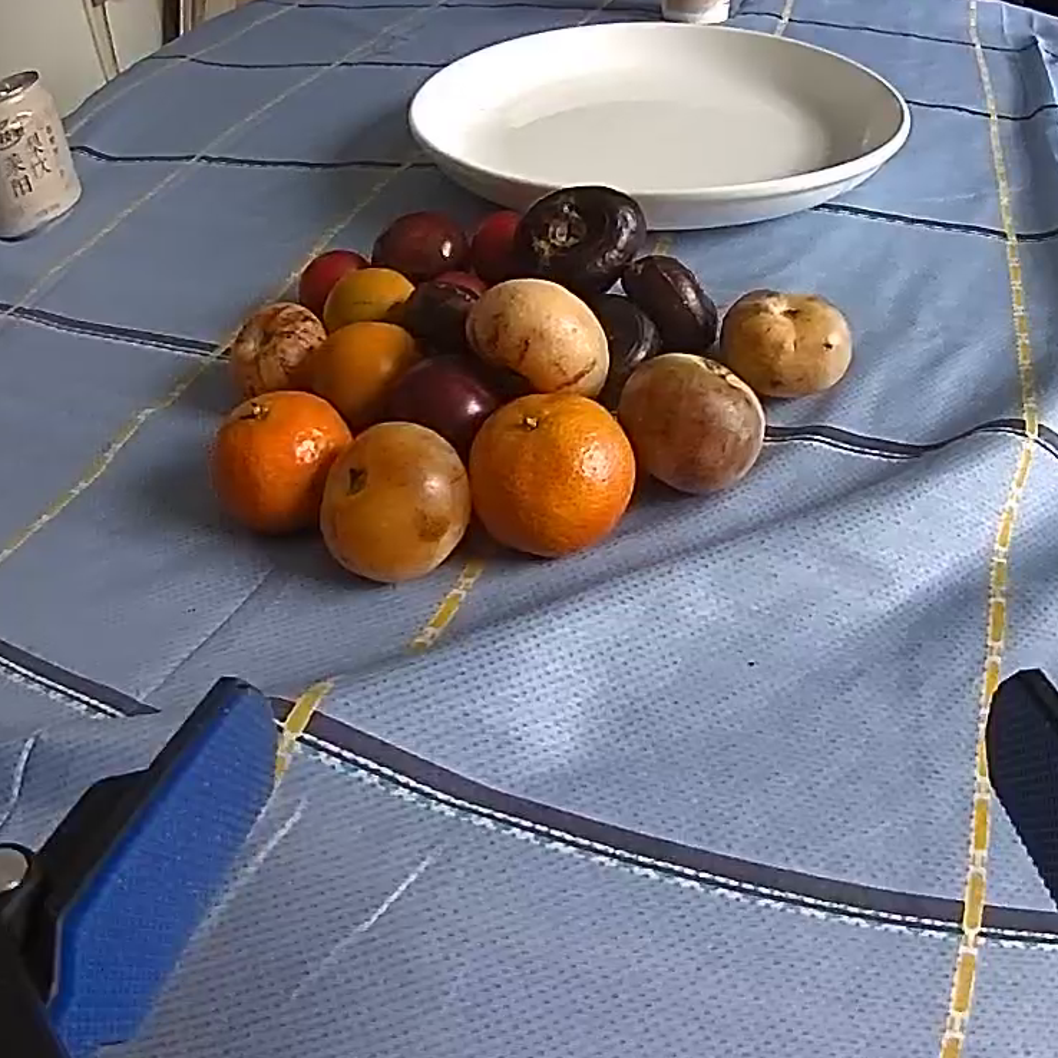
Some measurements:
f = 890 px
3 centimeters wide hole, the orange-brown fruit seen at (555, 469) pass or not
A) No
B) Yes
A
whats closer to the camera the orange-brown fruit seen at (555, 469) or the blue checked cloth
A) the blue checked cloth
B) the orange-brown fruit
A
Roughly how far is the orange-brown fruit seen at (555, 469) from the brown fruit seen at (396, 508) in the actual scene?
A) 7 centimeters
B) 4 centimeters
C) 3 centimeters
D) 1 centimeter
B
How far is the brown fruit seen at (396, 508) from me, looking through this camera?
A) 23 centimeters
B) 15 centimeters
A
